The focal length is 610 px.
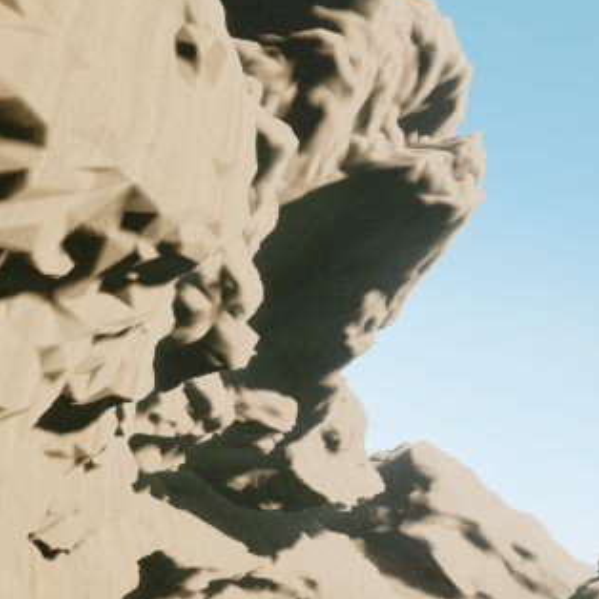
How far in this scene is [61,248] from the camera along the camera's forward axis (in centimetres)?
1120

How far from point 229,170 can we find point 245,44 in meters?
15.3

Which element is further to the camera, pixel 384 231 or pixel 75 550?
pixel 384 231

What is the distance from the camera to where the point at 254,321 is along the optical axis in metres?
42.2

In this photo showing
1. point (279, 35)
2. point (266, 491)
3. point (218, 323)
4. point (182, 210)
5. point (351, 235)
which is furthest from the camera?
point (266, 491)

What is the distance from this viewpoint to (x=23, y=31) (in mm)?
10608

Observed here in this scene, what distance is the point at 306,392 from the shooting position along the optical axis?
47.5 m

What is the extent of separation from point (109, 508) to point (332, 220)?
24.6 m

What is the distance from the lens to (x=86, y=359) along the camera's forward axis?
13123mm

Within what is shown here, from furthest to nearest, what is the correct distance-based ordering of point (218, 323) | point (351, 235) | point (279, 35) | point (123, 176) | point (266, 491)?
point (266, 491) → point (351, 235) → point (279, 35) → point (218, 323) → point (123, 176)

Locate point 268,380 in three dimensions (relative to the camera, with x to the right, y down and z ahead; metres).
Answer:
(-2.45, 6.02, 44.58)

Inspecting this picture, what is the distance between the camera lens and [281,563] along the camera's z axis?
4617 centimetres

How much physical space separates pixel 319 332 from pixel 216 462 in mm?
14053

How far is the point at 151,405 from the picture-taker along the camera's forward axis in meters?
27.6

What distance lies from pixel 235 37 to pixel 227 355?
1589cm

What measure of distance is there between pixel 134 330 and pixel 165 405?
48.5 feet

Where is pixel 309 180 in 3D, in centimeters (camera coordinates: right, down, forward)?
(47, -662, 3458)

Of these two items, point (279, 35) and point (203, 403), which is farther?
point (203, 403)

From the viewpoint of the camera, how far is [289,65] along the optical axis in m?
29.8

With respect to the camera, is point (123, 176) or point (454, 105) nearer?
point (123, 176)

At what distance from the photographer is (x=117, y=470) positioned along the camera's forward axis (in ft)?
68.8

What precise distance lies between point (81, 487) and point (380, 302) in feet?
108

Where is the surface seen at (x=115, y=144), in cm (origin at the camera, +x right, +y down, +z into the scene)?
(-347, -288, 1137)
